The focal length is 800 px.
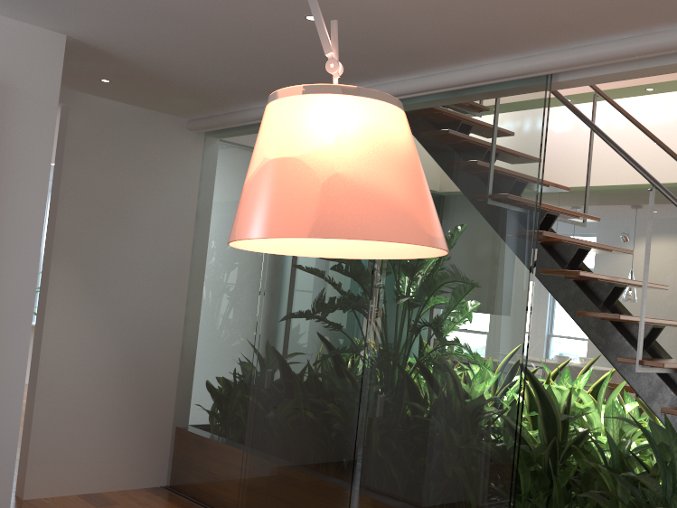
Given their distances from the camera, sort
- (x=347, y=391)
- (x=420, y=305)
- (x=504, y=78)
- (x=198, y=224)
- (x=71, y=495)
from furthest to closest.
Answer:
(x=198, y=224), (x=71, y=495), (x=347, y=391), (x=420, y=305), (x=504, y=78)

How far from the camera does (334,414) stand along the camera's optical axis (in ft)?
13.0

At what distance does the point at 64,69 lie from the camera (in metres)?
4.24

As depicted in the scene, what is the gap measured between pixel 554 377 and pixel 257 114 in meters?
2.69

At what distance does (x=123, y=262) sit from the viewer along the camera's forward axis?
495cm

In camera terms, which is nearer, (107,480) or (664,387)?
(664,387)

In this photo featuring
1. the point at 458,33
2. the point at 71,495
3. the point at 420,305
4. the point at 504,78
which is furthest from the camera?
the point at 71,495

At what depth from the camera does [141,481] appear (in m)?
5.06

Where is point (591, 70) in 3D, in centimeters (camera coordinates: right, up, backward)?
(100, 72, -312)

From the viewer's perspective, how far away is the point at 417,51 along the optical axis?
3.28 m

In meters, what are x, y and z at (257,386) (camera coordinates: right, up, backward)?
(-0.45, -0.74, -4.48)

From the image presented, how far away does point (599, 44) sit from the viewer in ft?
9.56

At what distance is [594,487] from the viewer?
10.5 ft

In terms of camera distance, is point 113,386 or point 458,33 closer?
point 458,33

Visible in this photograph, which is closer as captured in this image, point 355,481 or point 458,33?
point 458,33

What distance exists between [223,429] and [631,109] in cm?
346

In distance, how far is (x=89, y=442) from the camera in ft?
15.9

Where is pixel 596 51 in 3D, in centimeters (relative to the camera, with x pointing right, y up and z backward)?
(95, 75, -292)

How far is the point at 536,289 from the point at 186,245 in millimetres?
2659

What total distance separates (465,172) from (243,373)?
192 cm

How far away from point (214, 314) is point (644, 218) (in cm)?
299

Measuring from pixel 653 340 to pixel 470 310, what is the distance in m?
0.83

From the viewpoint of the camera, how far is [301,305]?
4253mm
